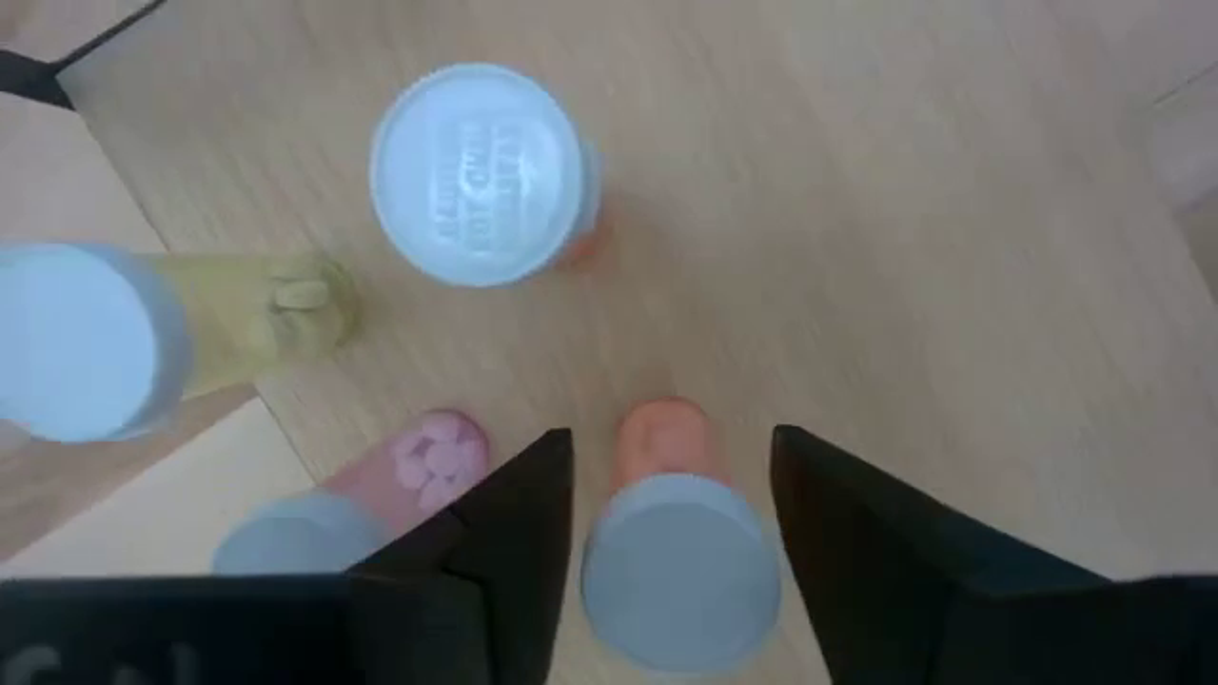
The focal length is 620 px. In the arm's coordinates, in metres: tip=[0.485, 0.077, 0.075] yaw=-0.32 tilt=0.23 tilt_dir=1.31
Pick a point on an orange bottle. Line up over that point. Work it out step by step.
Orange bottle: at (676, 552)
Going straight down, the gripper lands at: (672, 456)
Error right in the image: about -0.002 m
Error up in the image: about -0.002 m
Image right, in the arm's axes = (cos(yaw), sin(yaw)) = (cos(-0.32), sin(-0.32)) = (0.949, -0.315)
Image up, in the arm's axes = (-sin(yaw), cos(yaw)) = (0.315, 0.949)
Move = error right * image right + error up * image up = -0.002 * (0.949, -0.315) + (-0.002) * (0.315, 0.949) = (-0.003, -0.001) m
Goal = tip + move = (0.485, 0.077) + (-0.003, -0.001) = (0.482, 0.076) m
Distance to move = sqrt((-0.003)^2 + (-0.001)^2) = 0.003 m
Already lined up (within 0.02 m)? 0.003 < 0.02, so yes
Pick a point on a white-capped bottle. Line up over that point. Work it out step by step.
White-capped bottle: at (478, 177)
Going straight down, the gripper lands at: (672, 456)
Error right in the image: about -0.024 m
Error up in the image: about 0.043 m
Image right, in the arm's axes = (cos(yaw), sin(yaw)) = (cos(-0.32), sin(-0.32)) = (0.949, -0.315)
Image up, in the arm's axes = (-sin(yaw), cos(yaw)) = (0.315, 0.949)
Move = error right * image right + error up * image up = -0.024 * (0.949, -0.315) + 0.043 * (0.315, 0.949) = (-0.009, 0.048) m
Goal = tip + move = (0.485, 0.077) + (-0.009, 0.048) = (0.476, 0.125) m
Distance to move = sqrt((-0.009)^2 + 0.048^2) = 0.049 m
Already lined up (within 0.02 m)? 0.049 >= 0.02, so no
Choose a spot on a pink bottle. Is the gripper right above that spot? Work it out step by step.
Pink bottle: at (391, 495)
Going straight down, the gripper lands at: (672, 456)
Error right in the image: about -0.044 m
Error up in the image: about -0.001 m
Image right, in the arm's axes = (cos(yaw), sin(yaw)) = (cos(-0.32), sin(-0.32)) = (0.949, -0.315)
Image up, in the arm's axes = (-sin(yaw), cos(yaw)) = (0.315, 0.949)
Move = error right * image right + error up * image up = -0.044 * (0.949, -0.315) + (-0.001) * (0.315, 0.949) = (-0.042, 0.013) m
Goal = tip + move = (0.485, 0.077) + (-0.042, 0.013) = (0.443, 0.090) m
Distance to move = sqrt((-0.042)^2 + 0.013^2) = 0.044 m
Lined up (within 0.02 m)? 0.044 >= 0.02, so no
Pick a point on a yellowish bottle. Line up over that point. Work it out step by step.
Yellowish bottle: at (136, 335)
Going straight down, the gripper lands at: (672, 456)
Error right in the image: about -0.070 m
Error up in the image: about 0.025 m
Image right, in the arm's axes = (cos(yaw), sin(yaw)) = (cos(-0.32), sin(-0.32)) = (0.949, -0.315)
Image up, in the arm's axes = (-sin(yaw), cos(yaw)) = (0.315, 0.949)
Move = error right * image right + error up * image up = -0.070 * (0.949, -0.315) + 0.025 * (0.315, 0.949) = (-0.059, 0.046) m
Goal = tip + move = (0.485, 0.077) + (-0.059, 0.046) = (0.426, 0.123) m
Distance to move = sqrt((-0.059)^2 + 0.046^2) = 0.075 m
Already lined up (within 0.02 m)? 0.075 >= 0.02, so no
